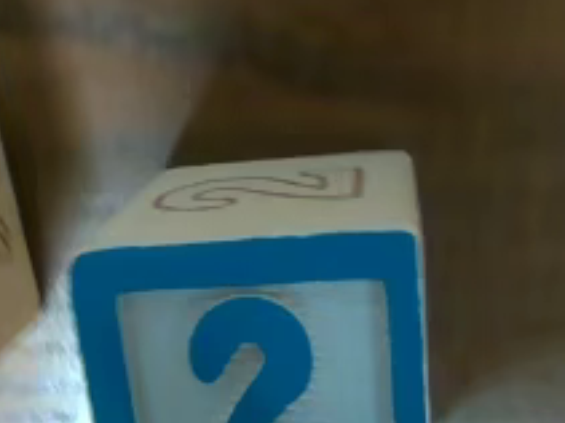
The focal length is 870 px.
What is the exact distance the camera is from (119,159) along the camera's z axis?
10.2 centimetres

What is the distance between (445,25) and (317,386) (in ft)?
0.141

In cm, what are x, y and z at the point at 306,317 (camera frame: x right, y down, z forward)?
(0.2, 0.9, 7.1)

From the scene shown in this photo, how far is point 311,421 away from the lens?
0.240 feet

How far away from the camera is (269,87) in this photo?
97 mm

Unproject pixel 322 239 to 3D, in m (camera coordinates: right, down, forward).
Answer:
(0.003, 0.002, 0.069)

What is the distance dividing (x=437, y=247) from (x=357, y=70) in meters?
0.022

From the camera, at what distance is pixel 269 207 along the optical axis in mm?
79

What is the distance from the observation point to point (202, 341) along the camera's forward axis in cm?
7.2

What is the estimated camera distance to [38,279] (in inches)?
4.20

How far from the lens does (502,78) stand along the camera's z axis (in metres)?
0.094

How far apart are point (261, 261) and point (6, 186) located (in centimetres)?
4.4

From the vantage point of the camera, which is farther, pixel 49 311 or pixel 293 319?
pixel 49 311

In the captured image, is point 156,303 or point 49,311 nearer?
point 156,303

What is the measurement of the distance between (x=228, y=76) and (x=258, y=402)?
40 millimetres

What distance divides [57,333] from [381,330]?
0.053 metres

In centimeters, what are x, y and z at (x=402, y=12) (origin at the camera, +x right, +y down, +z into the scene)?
(1.3, -2.1, 9.3)

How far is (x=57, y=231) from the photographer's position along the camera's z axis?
10.5 cm

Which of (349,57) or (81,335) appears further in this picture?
(349,57)

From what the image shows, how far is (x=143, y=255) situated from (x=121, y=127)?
33 mm

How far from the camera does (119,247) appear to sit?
0.072 meters
